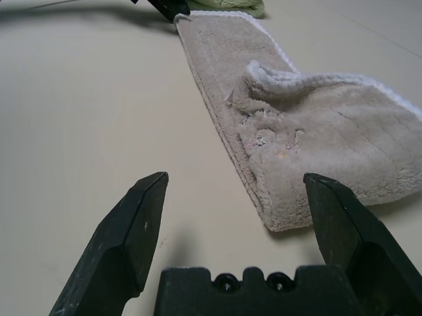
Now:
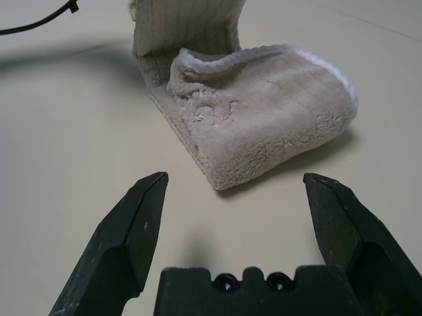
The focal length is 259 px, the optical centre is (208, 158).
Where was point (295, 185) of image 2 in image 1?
hidden
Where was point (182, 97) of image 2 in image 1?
[242, 113]
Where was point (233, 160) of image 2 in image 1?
[297, 201]
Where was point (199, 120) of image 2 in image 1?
[260, 144]
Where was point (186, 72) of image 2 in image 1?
[253, 87]
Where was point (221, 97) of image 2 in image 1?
[286, 122]
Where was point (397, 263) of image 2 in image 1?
on the gripper
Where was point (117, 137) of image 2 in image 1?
[162, 143]
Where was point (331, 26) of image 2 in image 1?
[396, 58]
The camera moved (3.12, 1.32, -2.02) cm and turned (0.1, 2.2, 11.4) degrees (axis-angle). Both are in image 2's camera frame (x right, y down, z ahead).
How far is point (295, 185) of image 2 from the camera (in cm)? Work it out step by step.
In image 1: hidden, so can't triangulate
Depth by eye ≈ 17.3 cm
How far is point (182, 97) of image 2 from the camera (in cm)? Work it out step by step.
In image 1: (242, 113)
Lens distortion: small
Without the rotation = (242, 113) rotated by (-0.1, -2.2, -11.4) degrees = (223, 109)
Disparity in x = 223 − 182 = 41 px
Pixels from centre = 223 − 208 = 15 px
Depth = (focal length × move right − pixels from centre × move ahead) / disparity = (259 × 3.12 − 15 × (-2.02)) / 41 = (808.08 − (-30.3)) / 41 = 838.38 / 41 = 20.4 cm
